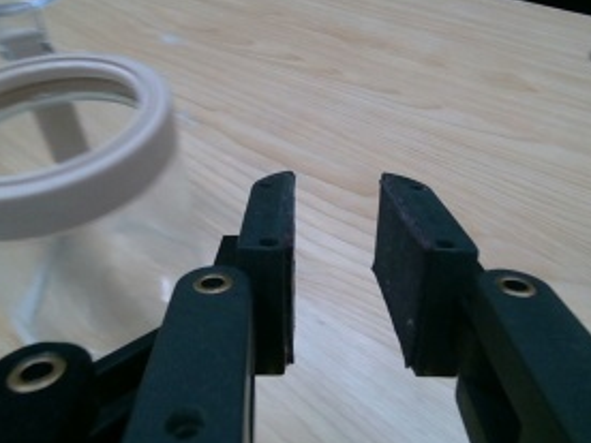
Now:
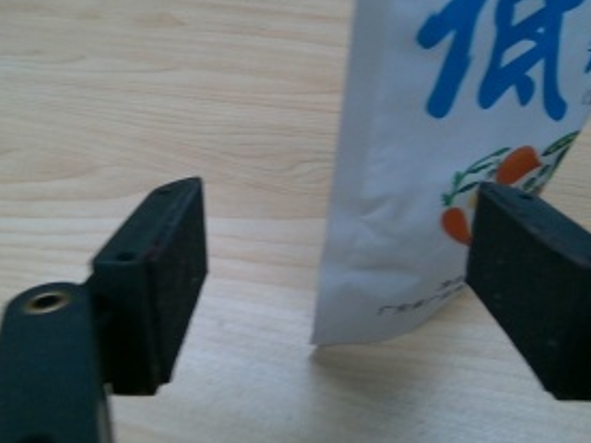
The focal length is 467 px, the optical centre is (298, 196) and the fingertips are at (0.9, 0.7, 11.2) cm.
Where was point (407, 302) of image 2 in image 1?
out of view
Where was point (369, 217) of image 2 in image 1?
out of view
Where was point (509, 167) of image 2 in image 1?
out of view
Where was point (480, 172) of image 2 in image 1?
out of view
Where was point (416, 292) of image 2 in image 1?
out of view
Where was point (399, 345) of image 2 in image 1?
out of view
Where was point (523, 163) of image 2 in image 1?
out of view
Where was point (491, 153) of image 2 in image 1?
out of view
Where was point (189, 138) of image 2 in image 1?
[573, 227]
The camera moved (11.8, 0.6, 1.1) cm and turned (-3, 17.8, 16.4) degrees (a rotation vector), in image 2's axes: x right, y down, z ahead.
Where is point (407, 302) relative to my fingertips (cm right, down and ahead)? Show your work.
Same point in image 1: out of view, so can't triangulate
Estimated depth ≈ 15.3 cm
Right of the camera = (x - centre x) * depth / focal length = (407 - 298) * 15.3 / 467 = 3.6 cm
Down from the camera = (y - centre y) * depth / focal length = (302 - 196) * 15.3 / 467 = 3.5 cm
From the fingertips = (right, down, depth) - fingertips = (3.6, 3.5, 15.3) - (0.9, 0.7, 11.2) = (2.7, 2.8, 4.1) cm
Between the fingers? no
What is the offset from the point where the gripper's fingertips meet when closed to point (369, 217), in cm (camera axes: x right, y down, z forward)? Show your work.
Same point in image 1: out of view, so can't triangulate
Estimated depth ≈ 12.4 cm
Right of the camera = (x - centre x) * depth / focal length = (369 - 298) * 12.4 / 467 = 1.9 cm
Down from the camera = (y - centre y) * depth / focal length = (217 - 196) * 12.4 / 467 = 0.6 cm
From the fingertips = (right, down, depth) - fingertips = (1.9, 0.6, 12.4) - (0.9, 0.7, 11.2) = (1.0, -0.1, 1.2) cm
Between the fingers? maybe
